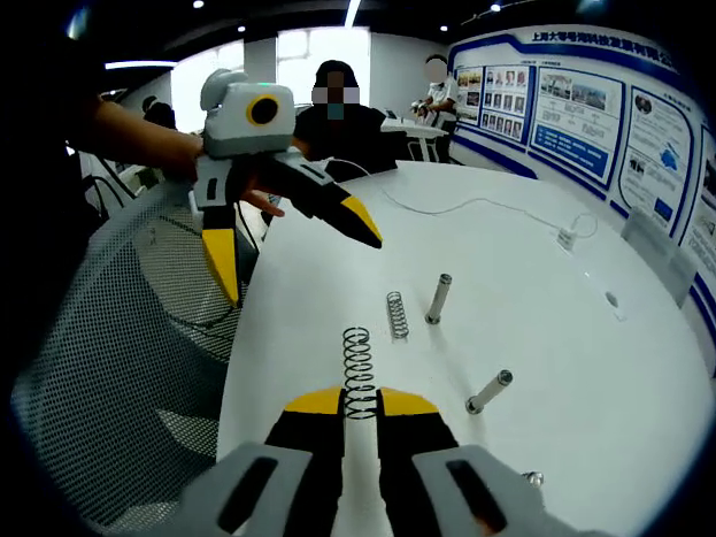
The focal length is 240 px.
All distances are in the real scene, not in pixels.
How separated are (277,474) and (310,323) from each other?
0.20 metres

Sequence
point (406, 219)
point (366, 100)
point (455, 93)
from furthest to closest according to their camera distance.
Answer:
1. point (366, 100)
2. point (455, 93)
3. point (406, 219)

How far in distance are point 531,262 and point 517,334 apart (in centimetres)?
17.4

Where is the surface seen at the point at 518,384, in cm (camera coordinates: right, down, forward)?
(15.6, 11.2, 17.8)

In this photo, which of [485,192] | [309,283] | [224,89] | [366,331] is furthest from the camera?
[485,192]

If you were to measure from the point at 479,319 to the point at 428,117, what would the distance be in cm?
270.1

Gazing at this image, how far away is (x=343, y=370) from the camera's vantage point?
0.20 meters

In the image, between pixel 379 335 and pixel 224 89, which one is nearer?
pixel 224 89

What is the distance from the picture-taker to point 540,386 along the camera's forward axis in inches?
6.72

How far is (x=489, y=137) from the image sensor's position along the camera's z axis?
2.76 metres

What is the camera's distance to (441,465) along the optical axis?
0.04m

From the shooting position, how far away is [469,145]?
3.32m

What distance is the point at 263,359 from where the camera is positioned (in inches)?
8.06

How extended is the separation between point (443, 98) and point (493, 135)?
112.6cm

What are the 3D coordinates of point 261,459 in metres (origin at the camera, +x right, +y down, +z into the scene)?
(-0.026, 0.050, 0.046)

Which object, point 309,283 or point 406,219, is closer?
point 309,283

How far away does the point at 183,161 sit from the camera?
0.628 feet

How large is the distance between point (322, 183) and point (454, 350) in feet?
0.65

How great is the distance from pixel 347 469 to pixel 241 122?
27.1cm

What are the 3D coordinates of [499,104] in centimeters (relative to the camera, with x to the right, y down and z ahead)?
(189.0, -225.3, 230.8)

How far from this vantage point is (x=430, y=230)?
1.283 feet

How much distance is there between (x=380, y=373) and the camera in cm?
19.9
